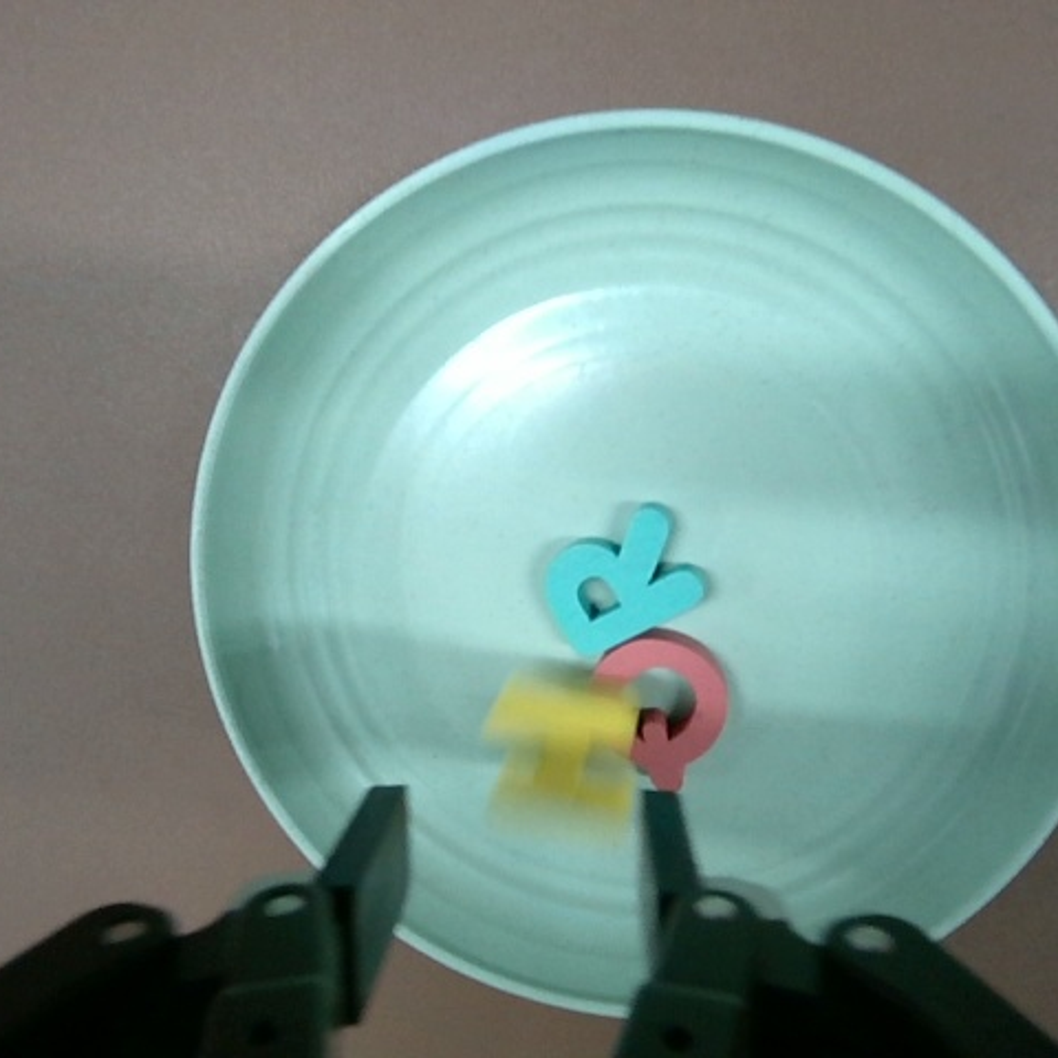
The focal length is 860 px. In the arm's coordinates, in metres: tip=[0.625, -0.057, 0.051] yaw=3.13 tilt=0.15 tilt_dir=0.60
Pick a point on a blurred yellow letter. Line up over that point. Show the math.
Blurred yellow letter: at (565, 743)
Spot straight below the gripper: (552, 771)
Offset right in the picture ≈ 0.003 m
Offset up in the picture ≈ 0.006 m
Picture right, in the arm's axes = (cos(yaw), sin(yaw)) = (cos(3.13), sin(3.13)) = (-1.000, 0.012)
Picture up, in the arm's axes = (-sin(yaw), cos(yaw)) = (-0.012, -1.000)
Move = offset right * picture right + offset up * picture up = 0.003 * (-1.000, 0.012) + 0.006 * (-0.012, -1.000) = (-0.003, -0.006) m
New position = tip + move = (0.625, -0.057) + (-0.003, -0.006) = (0.622, -0.063) m
Distance to move = sqrt((-0.003)^2 + (-0.006)^2) = 0.007 m
Lined up already (within 0.02 m)? 0.007 < 0.02, so yes
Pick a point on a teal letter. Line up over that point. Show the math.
Teal letter: at (618, 585)
Spot straight below the gripper: (552, 771)
Offset right in the picture ≈ 0.015 m
Offset up in the picture ≈ 0.045 m
Picture right, in the arm's axes = (cos(yaw), sin(yaw)) = (cos(3.13), sin(3.13)) = (-1.000, 0.012)
Picture up, in the arm's axes = (-sin(yaw), cos(yaw)) = (-0.012, -1.000)
Move = offset right * picture right + offset up * picture up = 0.015 * (-1.000, 0.012) + 0.045 * (-0.012, -1.000) = (-0.016, -0.045) m
New position = tip + move = (0.625, -0.057) + (-0.016, -0.045) = (0.609, -0.102) m
Distance to move = sqrt((-0.016)^2 + (-0.045)^2) = 0.048 m
Lined up already (within 0.02 m)? 0.048 >= 0.02, so no
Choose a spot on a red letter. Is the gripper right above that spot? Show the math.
Red letter: at (668, 706)
Spot straight below the gripper: (552, 771)
Offset right in the picture ≈ 0.027 m
Offset up in the picture ≈ 0.014 m
Picture right, in the arm's axes = (cos(yaw), sin(yaw)) = (cos(3.13), sin(3.13)) = (-1.000, 0.012)
Picture up, in the arm's axes = (-sin(yaw), cos(yaw)) = (-0.012, -1.000)
Move = offset right * picture right + offset up * picture up = 0.027 * (-1.000, 0.012) + 0.014 * (-0.012, -1.000) = (-0.027, -0.014) m
New position = tip + move = (0.625, -0.057) + (-0.027, -0.014) = (0.598, -0.071) m
Distance to move = sqrt((-0.027)^2 + (-0.014)^2) = 0.030 m
Lined up (within 0.02 m)? 0.030 >= 0.02, so no
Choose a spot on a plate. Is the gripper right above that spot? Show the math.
Plate: at (856, 397)
Spot straight below the gripper: (552, 771)
Offset right in the picture ≈ 0.068 m
Offset up in the picture ≈ 0.087 m
Picture right, in the arm's axes = (cos(yaw), sin(yaw)) = (cos(3.13), sin(3.13)) = (-1.000, 0.012)
Picture up, in the arm's axes = (-sin(yaw), cos(yaw)) = (-0.012, -1.000)
Move = offset right * picture right + offset up * picture up = 0.068 * (-1.000, 0.012) + 0.087 * (-0.012, -1.000) = (-0.069, -0.086) m
New position = tip + move = (0.625, -0.057) + (-0.069, -0.086) = (0.556, -0.143) m
Distance to move = sqrt((-0.069)^2 + (-0.086)^2) = 0.110 m
Lined up (within 0.02 m)? 0.110 >= 0.02, so no
